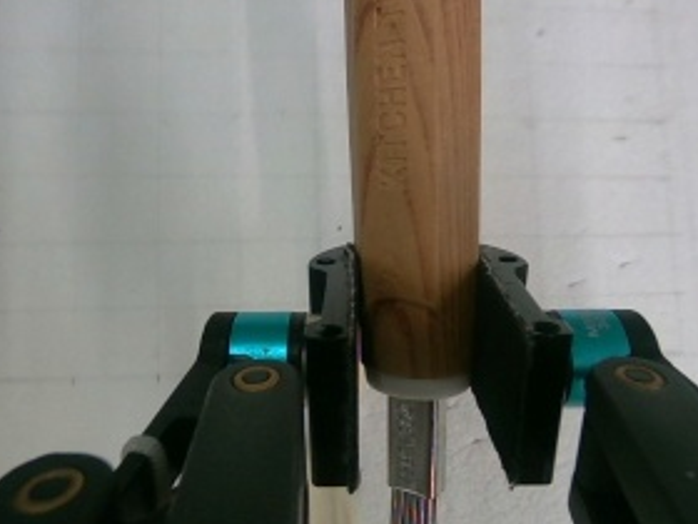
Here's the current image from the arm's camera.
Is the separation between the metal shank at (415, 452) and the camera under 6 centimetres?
No

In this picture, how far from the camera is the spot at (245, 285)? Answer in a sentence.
The camera is 16.3 centimetres from the spot at (245, 285).

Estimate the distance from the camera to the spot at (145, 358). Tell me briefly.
Estimated at 15.8 centimetres.

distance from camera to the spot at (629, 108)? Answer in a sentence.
The spot at (629, 108) sits about 18.4 centimetres away.

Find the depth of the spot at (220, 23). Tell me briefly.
Looks like 17.1 centimetres.

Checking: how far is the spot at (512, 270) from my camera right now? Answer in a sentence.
The depth is 9.3 centimetres.

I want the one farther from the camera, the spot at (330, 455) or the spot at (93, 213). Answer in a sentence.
The spot at (93, 213) is deeper.

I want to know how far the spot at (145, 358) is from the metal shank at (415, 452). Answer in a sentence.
I get 9.0 centimetres.

